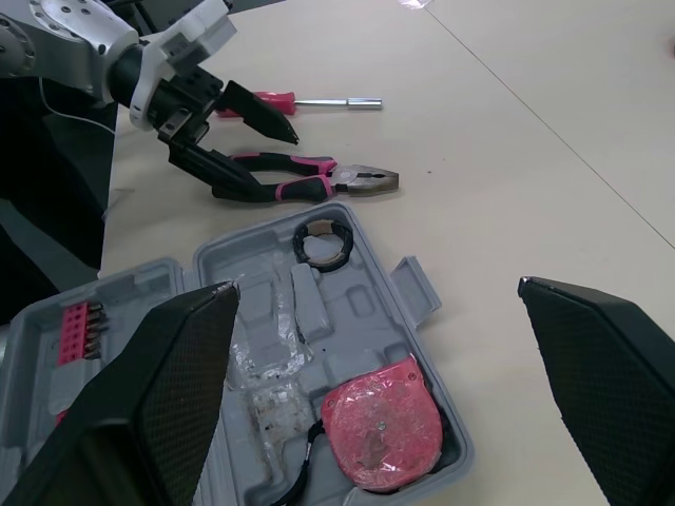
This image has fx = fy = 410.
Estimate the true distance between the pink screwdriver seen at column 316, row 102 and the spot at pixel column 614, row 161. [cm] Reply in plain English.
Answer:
The pink screwdriver seen at column 316, row 102 and the spot at pixel column 614, row 161 sit about 27 cm from each other.
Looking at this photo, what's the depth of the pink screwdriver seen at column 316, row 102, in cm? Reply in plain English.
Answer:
The estimated depth of the pink screwdriver seen at column 316, row 102 from the camera is 42 cm.
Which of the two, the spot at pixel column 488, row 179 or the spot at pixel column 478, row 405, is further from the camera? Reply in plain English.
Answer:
Ranking the spot at pixel column 488, row 179 and the spot at pixel column 478, row 405 by depth, the farther comes out as the spot at pixel column 488, row 179.
